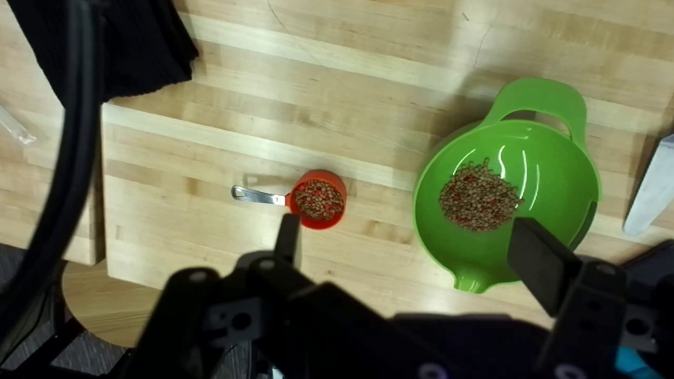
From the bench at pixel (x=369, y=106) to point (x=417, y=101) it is 5.8 centimeters.
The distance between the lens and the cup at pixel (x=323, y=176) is 47.7 centimeters.
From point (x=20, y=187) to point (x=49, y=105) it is 14.6 centimeters.
